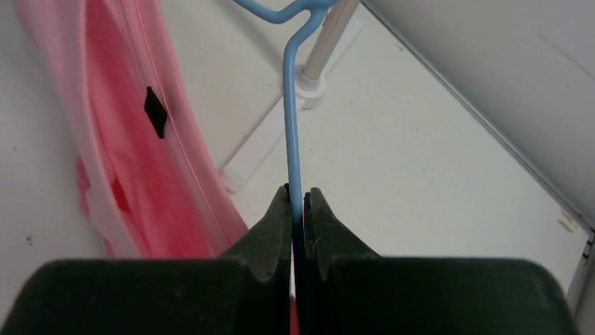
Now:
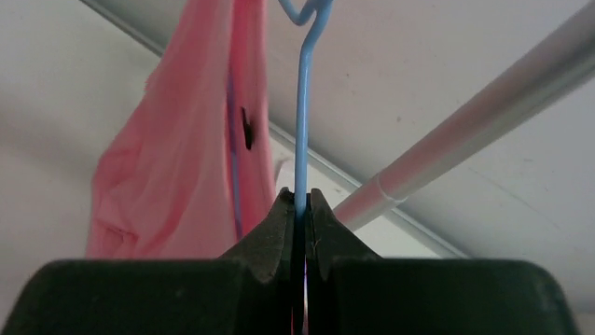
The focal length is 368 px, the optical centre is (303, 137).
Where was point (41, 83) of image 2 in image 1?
out of view
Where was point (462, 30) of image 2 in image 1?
out of view
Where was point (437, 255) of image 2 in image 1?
[491, 135]
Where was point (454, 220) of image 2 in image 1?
[516, 106]
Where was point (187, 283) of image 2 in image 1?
on the gripper
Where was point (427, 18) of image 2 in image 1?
out of view
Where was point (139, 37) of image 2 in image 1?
out of view
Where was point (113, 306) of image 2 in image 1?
on the gripper
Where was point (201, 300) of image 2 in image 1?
on the gripper
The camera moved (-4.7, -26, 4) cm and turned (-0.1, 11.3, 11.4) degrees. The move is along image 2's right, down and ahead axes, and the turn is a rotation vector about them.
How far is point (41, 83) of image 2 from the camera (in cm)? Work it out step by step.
Same point in image 1: out of view, so can't triangulate
Depth by eye ≈ 49.1 cm
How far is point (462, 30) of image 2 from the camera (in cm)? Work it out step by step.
Same point in image 1: out of view, so can't triangulate
Depth by eye ≈ 41.9 cm
